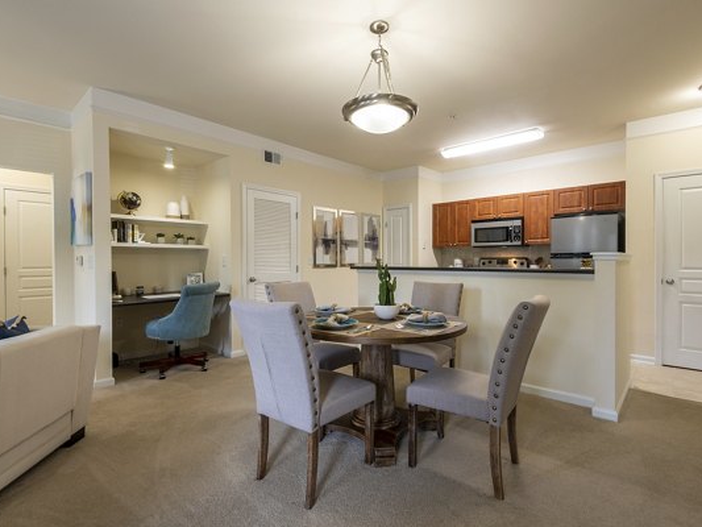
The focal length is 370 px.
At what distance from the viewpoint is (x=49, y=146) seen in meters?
3.84

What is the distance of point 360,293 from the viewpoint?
4093 mm

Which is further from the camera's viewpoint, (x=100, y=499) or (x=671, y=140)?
(x=671, y=140)

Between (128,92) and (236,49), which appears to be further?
(128,92)

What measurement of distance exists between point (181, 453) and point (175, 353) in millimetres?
2043

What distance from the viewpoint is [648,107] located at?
3.54 meters

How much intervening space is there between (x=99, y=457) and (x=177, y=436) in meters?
0.41

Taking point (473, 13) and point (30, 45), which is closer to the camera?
point (473, 13)

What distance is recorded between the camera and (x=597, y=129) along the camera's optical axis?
4.18 meters

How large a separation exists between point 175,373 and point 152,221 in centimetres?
174

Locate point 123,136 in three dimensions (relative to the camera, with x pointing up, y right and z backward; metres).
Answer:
(1.24, -2.21, -3.67)

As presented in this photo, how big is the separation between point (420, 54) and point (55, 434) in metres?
3.40

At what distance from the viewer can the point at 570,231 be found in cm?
453

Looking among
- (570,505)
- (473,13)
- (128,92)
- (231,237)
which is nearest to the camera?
(570,505)

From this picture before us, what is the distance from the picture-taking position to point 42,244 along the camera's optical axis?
4.77m

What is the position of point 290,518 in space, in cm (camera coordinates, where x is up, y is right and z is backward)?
(-113, -27, -164)

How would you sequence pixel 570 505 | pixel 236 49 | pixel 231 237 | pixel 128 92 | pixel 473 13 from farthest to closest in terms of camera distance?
1. pixel 231 237
2. pixel 128 92
3. pixel 236 49
4. pixel 473 13
5. pixel 570 505

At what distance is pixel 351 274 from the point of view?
230 inches

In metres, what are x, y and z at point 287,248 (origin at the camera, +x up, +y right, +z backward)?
(0.20, -0.84, -4.94)

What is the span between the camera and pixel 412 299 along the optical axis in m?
3.28

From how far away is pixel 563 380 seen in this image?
289cm

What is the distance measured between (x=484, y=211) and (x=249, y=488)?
497 centimetres

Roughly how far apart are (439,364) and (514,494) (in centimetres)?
92
